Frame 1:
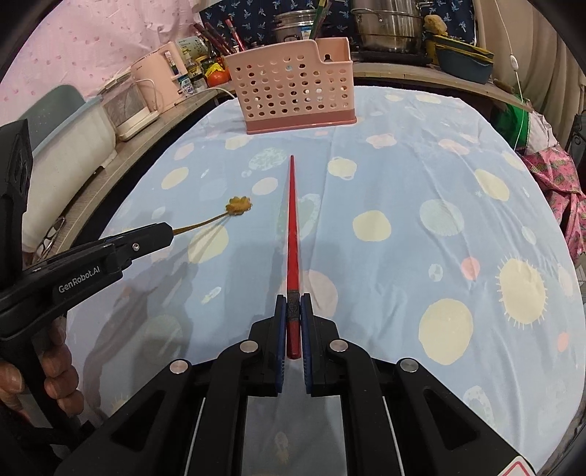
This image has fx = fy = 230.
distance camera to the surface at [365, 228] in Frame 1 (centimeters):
19
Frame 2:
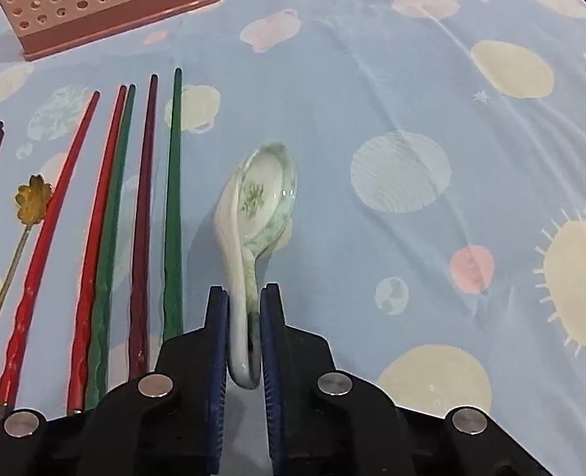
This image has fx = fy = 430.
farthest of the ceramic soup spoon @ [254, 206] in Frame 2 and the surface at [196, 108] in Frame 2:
surface at [196, 108] in Frame 2
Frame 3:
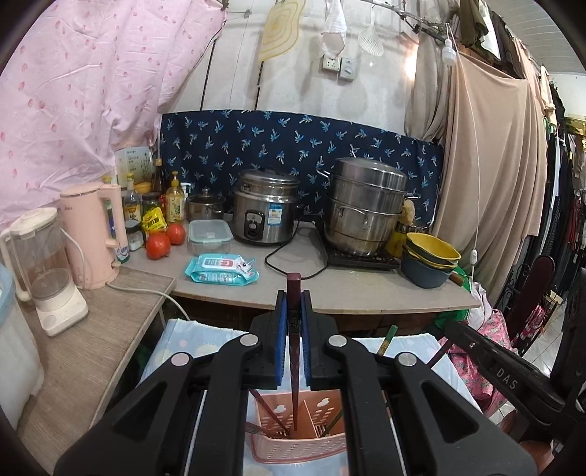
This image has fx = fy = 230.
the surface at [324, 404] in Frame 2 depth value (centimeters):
7
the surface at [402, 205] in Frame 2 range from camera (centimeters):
18
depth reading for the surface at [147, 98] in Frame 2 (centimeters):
25
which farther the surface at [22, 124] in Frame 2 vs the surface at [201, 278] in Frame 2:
surface at [22, 124] in Frame 2
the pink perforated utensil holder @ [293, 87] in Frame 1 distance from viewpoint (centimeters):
28
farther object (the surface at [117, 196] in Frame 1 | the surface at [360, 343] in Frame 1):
surface at [117, 196] in Frame 1
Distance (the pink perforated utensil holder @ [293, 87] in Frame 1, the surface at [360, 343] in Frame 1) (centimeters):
33
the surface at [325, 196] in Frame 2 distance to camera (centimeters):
19
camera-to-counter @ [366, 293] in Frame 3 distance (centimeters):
65
